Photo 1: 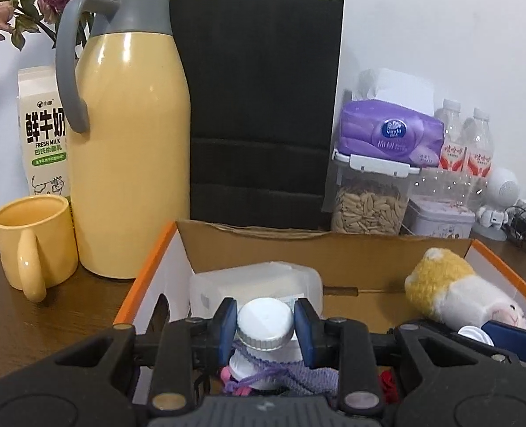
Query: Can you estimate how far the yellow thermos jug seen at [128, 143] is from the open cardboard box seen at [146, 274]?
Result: Roughly 0.131 metres.
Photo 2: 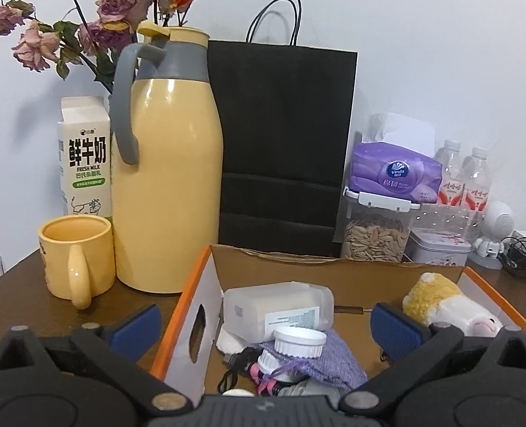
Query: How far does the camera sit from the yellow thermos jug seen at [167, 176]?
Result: Roughly 0.341 metres.
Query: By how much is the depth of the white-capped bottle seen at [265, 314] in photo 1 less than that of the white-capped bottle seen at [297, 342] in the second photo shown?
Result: 0.086 metres.
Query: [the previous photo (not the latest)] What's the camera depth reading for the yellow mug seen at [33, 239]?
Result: Roughly 0.252 metres.
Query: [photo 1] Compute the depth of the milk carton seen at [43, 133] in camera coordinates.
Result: Roughly 0.349 metres.
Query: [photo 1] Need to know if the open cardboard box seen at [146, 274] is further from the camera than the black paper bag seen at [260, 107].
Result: No.
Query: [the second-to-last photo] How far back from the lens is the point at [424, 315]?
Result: Roughly 0.252 metres.
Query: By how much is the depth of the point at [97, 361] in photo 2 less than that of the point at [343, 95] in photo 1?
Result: 0.418 metres.
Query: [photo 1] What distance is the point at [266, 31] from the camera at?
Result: Roughly 0.368 metres.
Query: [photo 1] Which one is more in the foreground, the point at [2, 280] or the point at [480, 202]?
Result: The point at [2, 280].
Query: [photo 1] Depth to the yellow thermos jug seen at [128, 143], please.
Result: Roughly 0.279 metres.
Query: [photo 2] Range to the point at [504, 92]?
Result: Roughly 0.507 metres.
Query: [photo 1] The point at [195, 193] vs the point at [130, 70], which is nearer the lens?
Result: The point at [130, 70].
